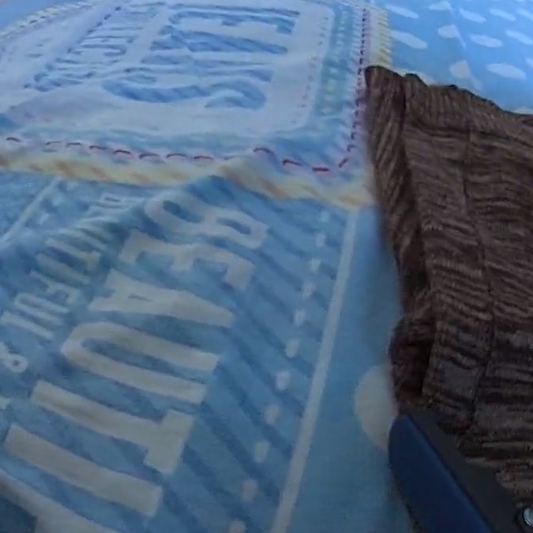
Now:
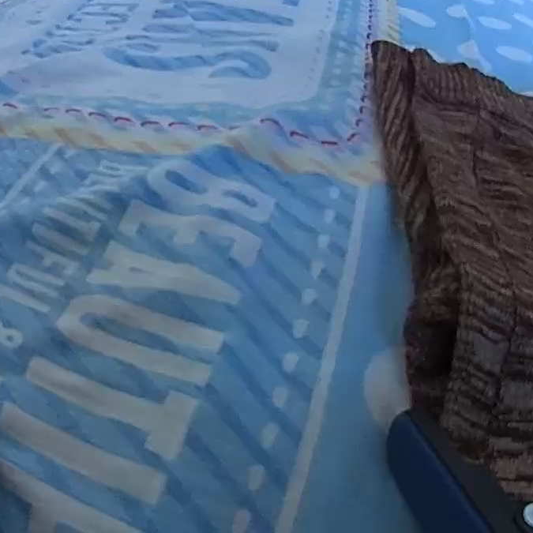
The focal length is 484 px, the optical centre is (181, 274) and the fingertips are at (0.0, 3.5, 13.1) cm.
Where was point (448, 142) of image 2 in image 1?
[438, 166]
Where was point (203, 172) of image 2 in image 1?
[199, 202]
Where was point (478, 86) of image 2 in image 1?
[469, 107]
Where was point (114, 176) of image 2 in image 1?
[114, 207]
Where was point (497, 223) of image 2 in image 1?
[486, 239]
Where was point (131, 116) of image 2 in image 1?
[130, 148]
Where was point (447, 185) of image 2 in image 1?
[432, 210]
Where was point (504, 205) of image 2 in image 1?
[496, 219]
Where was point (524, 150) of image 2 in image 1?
[520, 160]
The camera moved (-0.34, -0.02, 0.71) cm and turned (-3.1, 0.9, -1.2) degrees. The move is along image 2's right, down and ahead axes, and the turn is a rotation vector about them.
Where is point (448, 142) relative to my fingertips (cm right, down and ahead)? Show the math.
In image 1: (438, 166)
Lens distortion: too large to triangulate
Depth ≈ 16.7 cm
Right of the camera ≈ 10.7 cm
Down from the camera ≈ -5.3 cm
From the fingertips = (right, down, depth) - fingertips = (10.7, -5.3, 16.7) - (0.0, 3.5, 13.1) = (10.7, -8.8, 3.6) cm
Between the fingers? no
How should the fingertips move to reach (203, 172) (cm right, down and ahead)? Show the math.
In image 1: (199, 202)
Lens distortion: small
Without the rotation = (199, 202) rotated by (3.1, -0.9, 1.2) degrees = (193, 175)
Shift in x = 193 - 203 = -10 px
Pixels from centre = 193 - 181 = 12 px
Depth = (focal length × move right - pixels from centre × move ahead) / shift = (484 × (-0.34) - 12 × 0.71) / (-10) = (-164.56 - 8.52) / (-10) = -173.08 / (-10) = 17.3 cm
Right of the camera = (x - centre x) × depth / focal length = (203 - 181) × 17.3 / 484 = 0.8 cm
Down from the camera = (y - centre y) × depth / focal length = (172 - 274) × 17.3 / 484 = -3.6 cm
From the fingertips = (right, down, depth) - fingertips = (0.8, -3.6, 17.3) - (0.0, 3.5, 13.1) = (0.8, -7.1, 4.2) cm
Between the fingers? no
